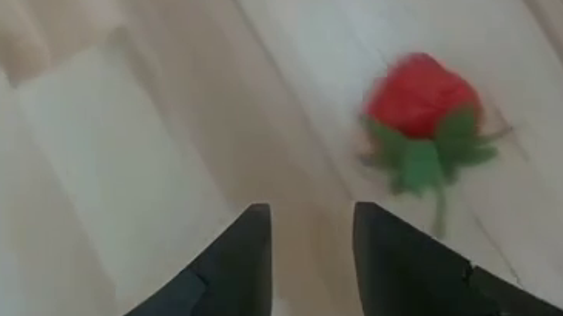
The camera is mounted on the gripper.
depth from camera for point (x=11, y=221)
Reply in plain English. It's 15.7 cm away.
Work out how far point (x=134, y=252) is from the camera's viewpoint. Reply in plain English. Its depth is about 15.5 cm.
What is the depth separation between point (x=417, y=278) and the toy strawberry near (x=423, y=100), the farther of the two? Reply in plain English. 7.0 cm.
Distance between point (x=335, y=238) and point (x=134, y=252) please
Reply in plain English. Roughly 6.2 cm in a straight line.
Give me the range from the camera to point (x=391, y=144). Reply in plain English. 14.9 cm, roughly.
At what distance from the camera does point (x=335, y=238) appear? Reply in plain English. Roughly 15.3 cm from the viewpoint.
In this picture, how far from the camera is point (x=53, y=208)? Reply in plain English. 15.7 cm from the camera.
